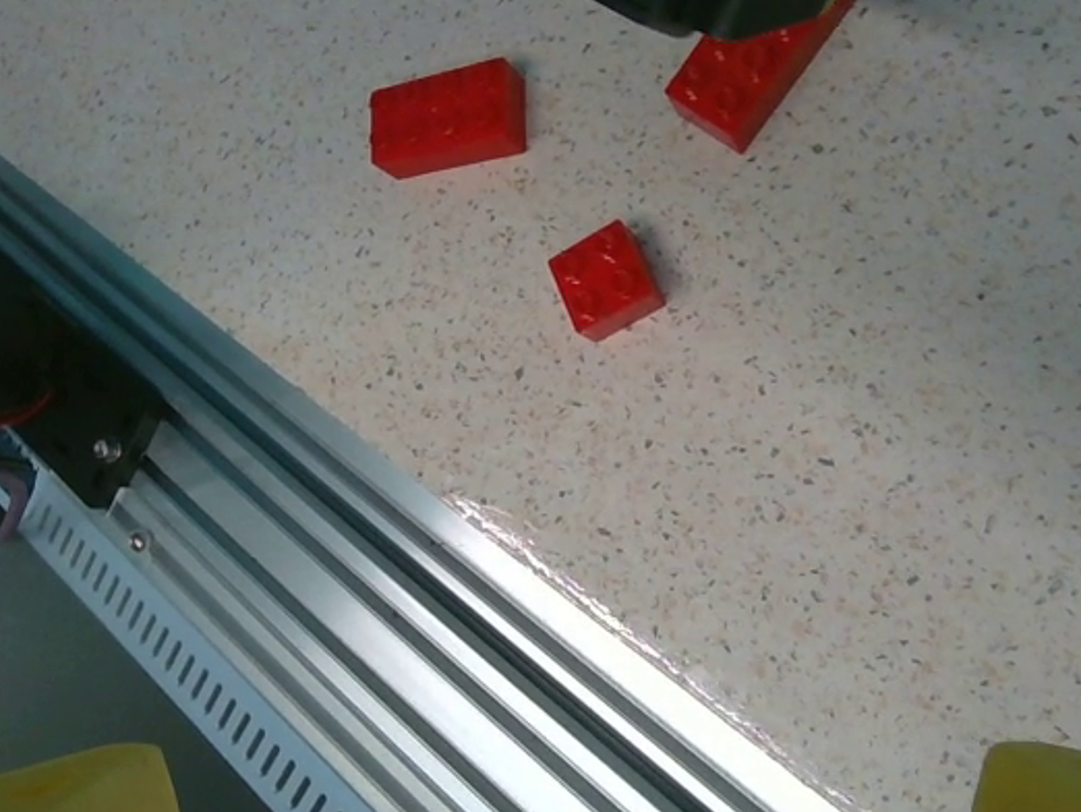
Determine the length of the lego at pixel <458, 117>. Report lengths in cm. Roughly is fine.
~7 cm
